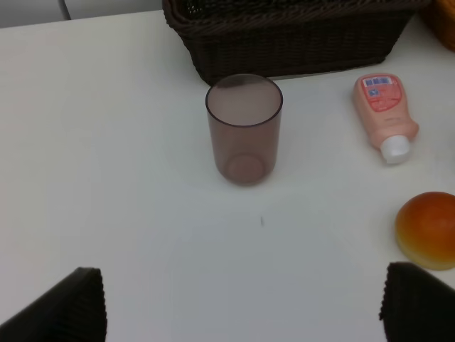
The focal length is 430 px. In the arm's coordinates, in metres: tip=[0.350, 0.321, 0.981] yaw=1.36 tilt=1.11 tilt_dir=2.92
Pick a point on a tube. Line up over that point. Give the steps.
Tube: pixel (384, 114)
Where the gripper would land: below the picture
Error right in the picture: about 0.160 m
Error up in the picture: about 0.275 m
Picture right, in the arm's axes = (cos(yaw), sin(yaw)) = (cos(1.36), sin(1.36)) = (0.209, 0.978)
Picture up, in the arm's axes = (-sin(yaw), cos(yaw)) = (-0.978, 0.209)
Move = error right * picture right + error up * picture up = 0.160 * (0.209, 0.978) + 0.275 * (-0.978, 0.209) = (-0.236, 0.214) m
Target = tip + move = (0.350, 0.321) + (-0.236, 0.214) = (0.114, 0.535) m
Distance to move = sqrt((-0.236)^2 + 0.214^2) = 0.319 m
Lined up before the move (within 0.02 m)? 0.319 >= 0.02, so no
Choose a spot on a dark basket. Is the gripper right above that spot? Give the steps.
Dark basket: pixel (284, 35)
Where the gripper would land: below the picture
Error right in the picture: about 0.060 m
Error up in the picture: about 0.356 m
Picture right, in the arm's axes = (cos(yaw), sin(yaw)) = (cos(1.36), sin(1.36)) = (0.209, 0.978)
Picture up, in the arm's axes = (-sin(yaw), cos(yaw)) = (-0.978, 0.209)
Move = error right * picture right + error up * picture up = 0.060 * (0.209, 0.978) + 0.356 * (-0.978, 0.209) = (-0.336, 0.133) m
Target = tip + move = (0.350, 0.321) + (-0.336, 0.133) = (0.014, 0.454) m
Distance to move = sqrt((-0.336)^2 + 0.133^2) = 0.361 m
Lined up (within 0.02 m)? 0.361 >= 0.02, so no
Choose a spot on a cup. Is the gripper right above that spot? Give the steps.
Cup: pixel (244, 128)
Where the gripper would land: below the picture
Error right in the picture: about 0.012 m
Error up in the picture: about 0.202 m
Picture right, in the arm's axes = (cos(yaw), sin(yaw)) = (cos(1.36), sin(1.36)) = (0.209, 0.978)
Picture up, in the arm's axes = (-sin(yaw), cos(yaw)) = (-0.978, 0.209)
Move = error right * picture right + error up * picture up = 0.012 * (0.209, 0.978) + 0.202 * (-0.978, 0.209) = (-0.195, 0.054) m
Target = tip + move = (0.350, 0.321) + (-0.195, 0.054) = (0.155, 0.375) m
Distance to move = sqrt((-0.195)^2 + 0.054^2) = 0.202 m
Lined up (within 0.02 m)? 0.202 >= 0.02, so no
